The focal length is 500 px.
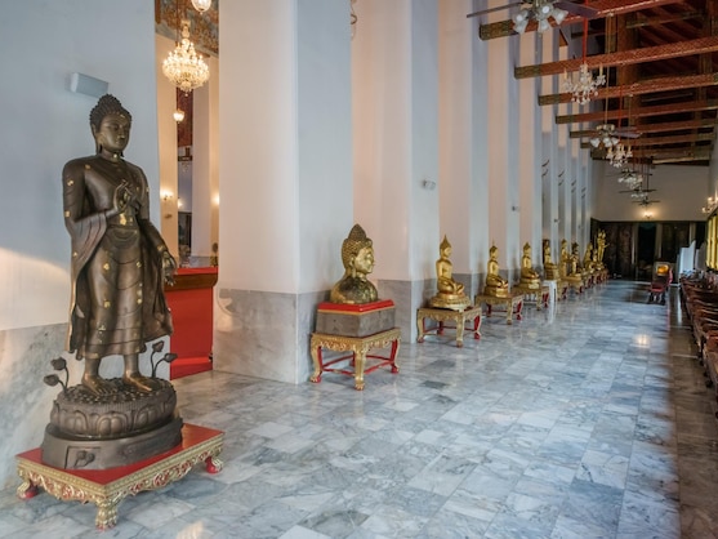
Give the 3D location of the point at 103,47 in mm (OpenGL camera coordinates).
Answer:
(-1668, 1453, -3233)

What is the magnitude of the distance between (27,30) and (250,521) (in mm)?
2961

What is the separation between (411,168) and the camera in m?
6.90

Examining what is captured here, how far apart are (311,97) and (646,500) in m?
4.31

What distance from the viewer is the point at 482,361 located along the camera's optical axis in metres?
5.92

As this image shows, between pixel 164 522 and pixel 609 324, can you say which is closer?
pixel 164 522

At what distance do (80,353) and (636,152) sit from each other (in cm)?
2396

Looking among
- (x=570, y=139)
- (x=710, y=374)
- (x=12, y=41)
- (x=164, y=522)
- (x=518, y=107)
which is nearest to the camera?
(x=164, y=522)

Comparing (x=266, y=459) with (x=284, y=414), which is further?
(x=284, y=414)

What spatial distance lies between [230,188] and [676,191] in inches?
975

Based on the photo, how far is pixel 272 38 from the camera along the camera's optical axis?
493 centimetres

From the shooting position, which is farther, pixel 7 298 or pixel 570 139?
pixel 570 139

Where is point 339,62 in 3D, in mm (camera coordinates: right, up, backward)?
(-215, 2295, -5514)

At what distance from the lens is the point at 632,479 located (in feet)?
9.45

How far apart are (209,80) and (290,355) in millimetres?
9707

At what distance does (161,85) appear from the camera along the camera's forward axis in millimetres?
11271

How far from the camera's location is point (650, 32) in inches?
669

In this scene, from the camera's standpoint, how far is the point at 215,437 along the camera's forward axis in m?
2.81

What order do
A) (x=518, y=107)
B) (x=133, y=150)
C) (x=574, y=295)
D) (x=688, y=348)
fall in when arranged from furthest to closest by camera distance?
1. (x=574, y=295)
2. (x=518, y=107)
3. (x=688, y=348)
4. (x=133, y=150)

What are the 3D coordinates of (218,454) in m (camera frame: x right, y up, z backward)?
(-0.82, -1.08, -2.91)

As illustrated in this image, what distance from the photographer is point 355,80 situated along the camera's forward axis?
739cm

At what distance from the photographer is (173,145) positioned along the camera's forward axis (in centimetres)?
1160

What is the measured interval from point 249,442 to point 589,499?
207 centimetres
